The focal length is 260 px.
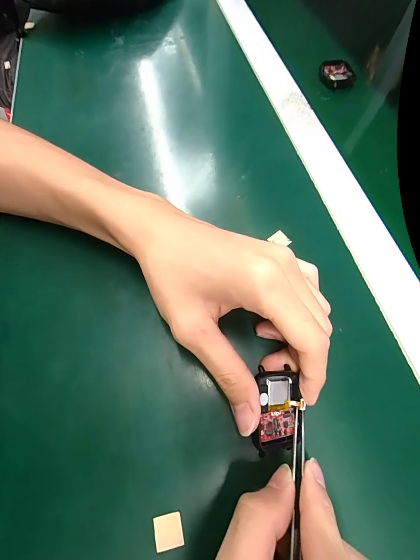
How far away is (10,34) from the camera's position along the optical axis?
623 mm

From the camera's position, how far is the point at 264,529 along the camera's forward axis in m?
0.12

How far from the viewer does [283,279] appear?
0.13 meters

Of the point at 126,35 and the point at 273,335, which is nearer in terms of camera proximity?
the point at 273,335

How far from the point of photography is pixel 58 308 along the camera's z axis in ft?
0.70

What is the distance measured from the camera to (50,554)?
148 mm

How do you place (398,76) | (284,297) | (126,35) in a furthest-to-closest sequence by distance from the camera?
(398,76), (126,35), (284,297)

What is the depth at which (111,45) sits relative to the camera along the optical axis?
1.203 ft

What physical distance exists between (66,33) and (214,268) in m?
0.48

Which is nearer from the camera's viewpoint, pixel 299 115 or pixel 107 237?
pixel 107 237

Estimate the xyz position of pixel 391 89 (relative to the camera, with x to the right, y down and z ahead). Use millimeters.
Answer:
(464, -488, 674)

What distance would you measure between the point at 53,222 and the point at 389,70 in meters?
0.84

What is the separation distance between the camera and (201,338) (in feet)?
0.49

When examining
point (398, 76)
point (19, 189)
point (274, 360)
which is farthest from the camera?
point (398, 76)

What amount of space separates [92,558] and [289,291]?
0.18 meters

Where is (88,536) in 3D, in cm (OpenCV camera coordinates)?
(-7.0, 14.8, 15.2)

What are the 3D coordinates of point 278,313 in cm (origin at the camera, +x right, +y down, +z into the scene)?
(3.6, 1.8, 13.8)

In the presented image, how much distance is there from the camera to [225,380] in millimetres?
149

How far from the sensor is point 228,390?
149 millimetres

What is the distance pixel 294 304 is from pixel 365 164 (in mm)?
957

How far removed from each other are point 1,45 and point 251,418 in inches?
38.84

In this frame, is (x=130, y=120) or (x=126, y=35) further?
(x=126, y=35)

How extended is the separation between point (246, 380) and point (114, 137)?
0.29 meters
